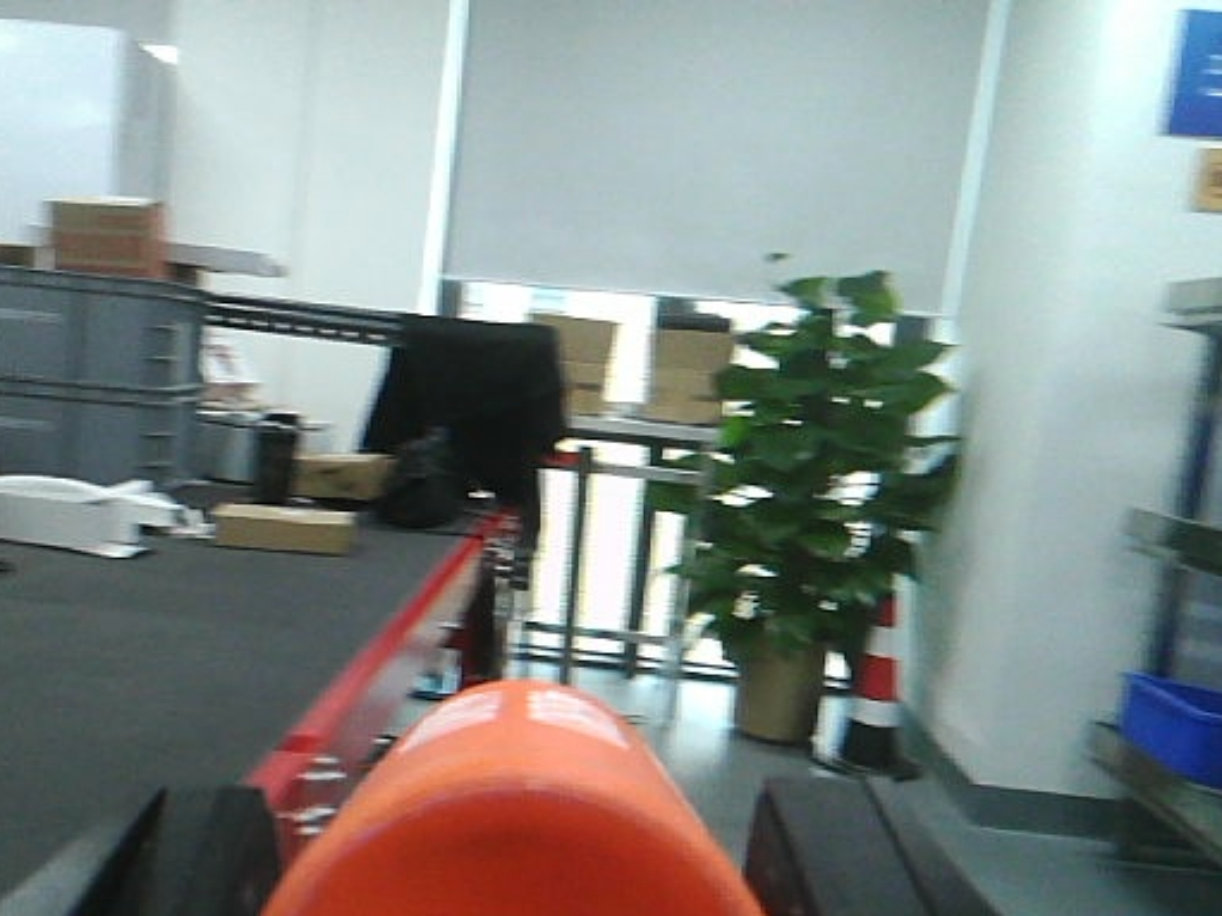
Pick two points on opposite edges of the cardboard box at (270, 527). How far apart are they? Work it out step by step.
Physical span: about 24.4 cm
Edge pixels: (215, 523), (353, 534)
Span in the image = sqrt((353 - 215)^2 + (534 - 523)^2) = 138 px
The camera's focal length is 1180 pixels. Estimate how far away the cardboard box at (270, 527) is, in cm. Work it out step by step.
Distance from the camera = focal length * physical span / span in the image = 1180 * 24.4 / 138 = 208.6 cm
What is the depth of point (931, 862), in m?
0.10
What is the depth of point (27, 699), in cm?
104.6
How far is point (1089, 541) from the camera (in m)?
3.29
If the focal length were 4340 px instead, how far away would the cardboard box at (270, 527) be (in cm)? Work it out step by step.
Distance from the camera = focal length * physical span / span in the image = 4340 * 24.4 / 138 = 767.4 cm
